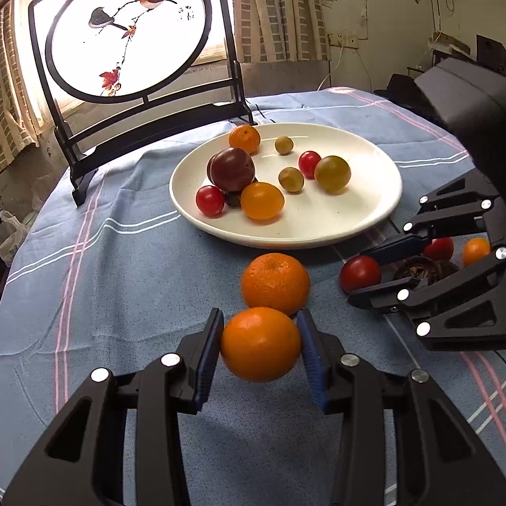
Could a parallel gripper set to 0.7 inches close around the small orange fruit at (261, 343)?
No
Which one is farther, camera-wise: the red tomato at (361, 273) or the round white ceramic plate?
The round white ceramic plate, I'd say.
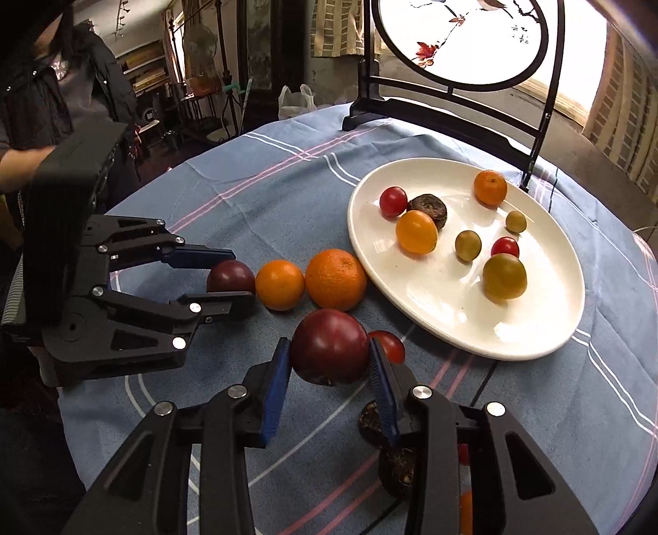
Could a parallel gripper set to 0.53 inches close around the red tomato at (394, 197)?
No
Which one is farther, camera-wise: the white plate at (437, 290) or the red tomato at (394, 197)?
The red tomato, I'd say.
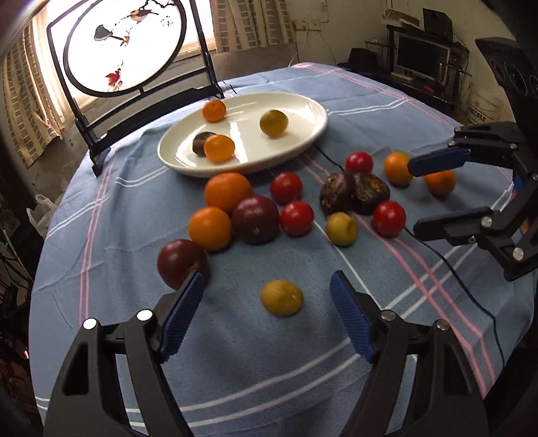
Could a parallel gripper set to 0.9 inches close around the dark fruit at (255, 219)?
No
